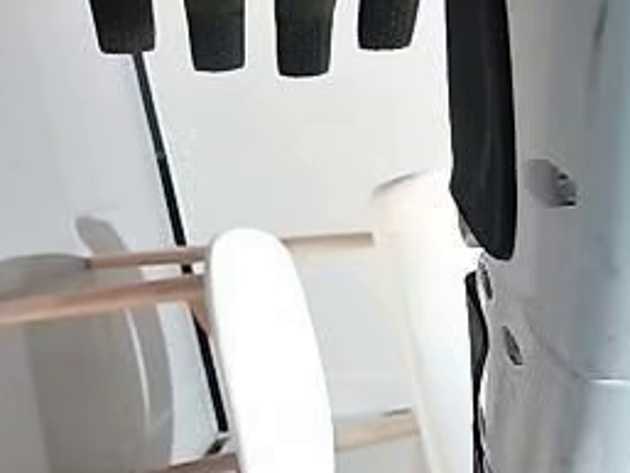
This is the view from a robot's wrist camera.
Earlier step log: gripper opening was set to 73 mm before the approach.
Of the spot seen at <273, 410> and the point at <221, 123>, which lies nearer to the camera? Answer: the spot seen at <273, 410>
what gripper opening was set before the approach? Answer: 73 mm
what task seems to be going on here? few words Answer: Possibly reaching for the white rounded object
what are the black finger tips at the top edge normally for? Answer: They are normally used to grip and hold objects.
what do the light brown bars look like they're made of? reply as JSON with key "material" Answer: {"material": "wood"}
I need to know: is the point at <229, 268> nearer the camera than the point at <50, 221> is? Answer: yes
